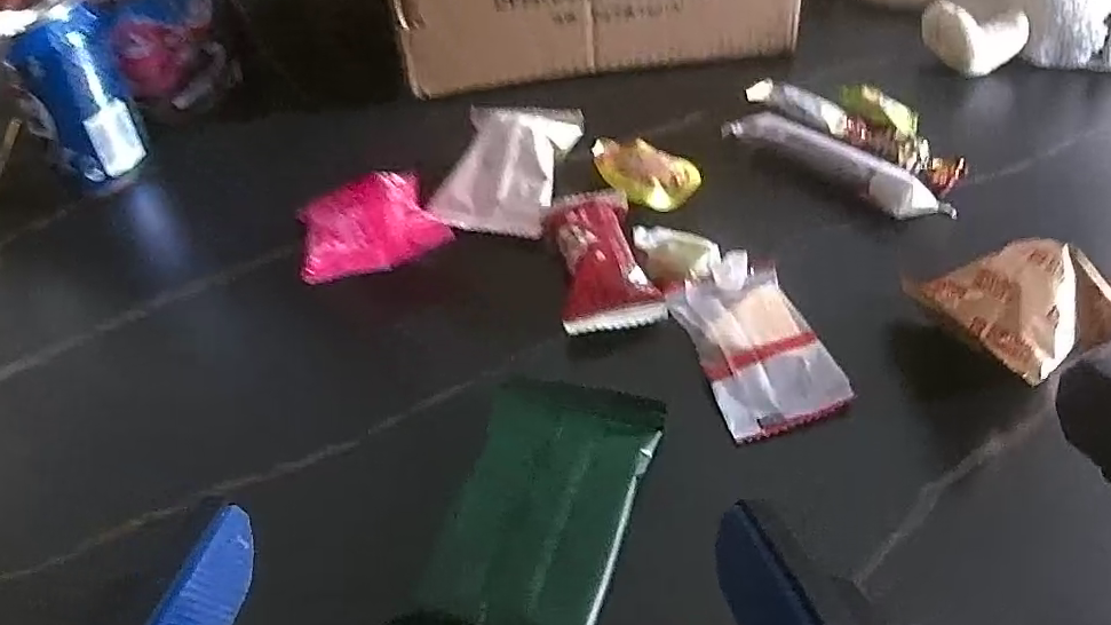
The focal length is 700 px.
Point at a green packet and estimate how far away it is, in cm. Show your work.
Pixel: (524, 555)
Opposite edges: (456, 499), (617, 550)
Span in pixels = √((617 − 456)² + (550 − 499)²) = 169 px
Real span ≈ 4.5 cm
Distance from the camera = focal length × real span ÷ span in pixels = 700 × 4.5 ÷ 169 = 18.6 cm
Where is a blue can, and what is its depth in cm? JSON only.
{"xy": [73, 96], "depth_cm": 32.4}
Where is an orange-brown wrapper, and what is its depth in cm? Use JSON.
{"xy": [1033, 302], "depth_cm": 17.3}
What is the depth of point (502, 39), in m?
0.36
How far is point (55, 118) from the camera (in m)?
0.33
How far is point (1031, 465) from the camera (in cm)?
17.0
